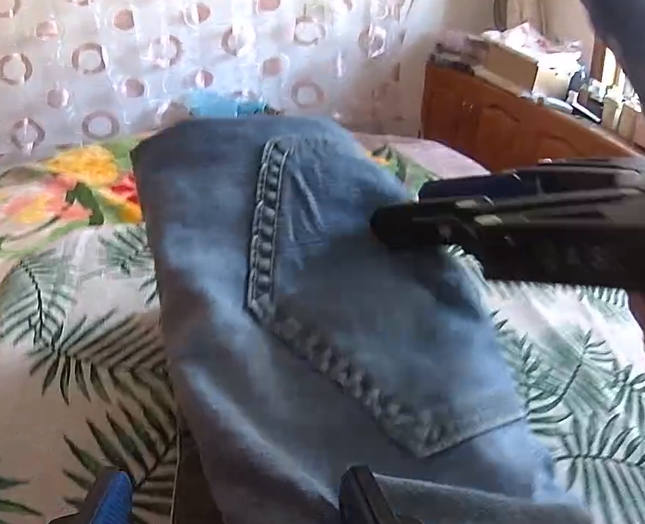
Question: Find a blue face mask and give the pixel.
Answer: I don't see the blue face mask anywhere in the frame.

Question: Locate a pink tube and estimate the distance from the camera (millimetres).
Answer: The camera can't see the pink tube from here.

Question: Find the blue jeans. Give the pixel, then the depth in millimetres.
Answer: 321,342, 147 millimeters

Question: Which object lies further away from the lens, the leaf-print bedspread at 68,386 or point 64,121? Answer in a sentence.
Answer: Of the leaf-print bedspread at 68,386 and point 64,121, the more distant from the viewpoint is point 64,121.

